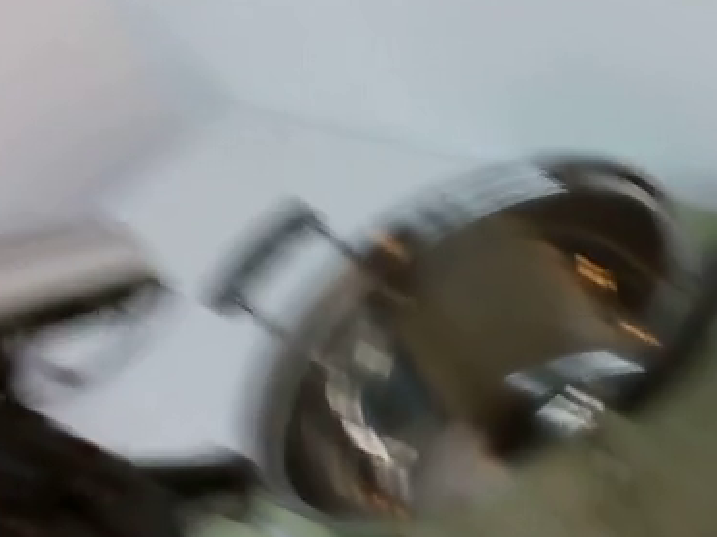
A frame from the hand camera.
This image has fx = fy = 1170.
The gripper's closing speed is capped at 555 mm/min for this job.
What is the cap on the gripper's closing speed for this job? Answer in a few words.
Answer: 555 mm/min
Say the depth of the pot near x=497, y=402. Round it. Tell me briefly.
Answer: Measured from the camera, the pot near x=497, y=402 is 64 cm away.
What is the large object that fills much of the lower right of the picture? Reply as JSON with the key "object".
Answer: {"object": "metal pot"}
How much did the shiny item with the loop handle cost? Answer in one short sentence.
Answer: The photo can't tell us its price.
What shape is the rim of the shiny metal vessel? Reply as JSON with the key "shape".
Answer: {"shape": "round"}
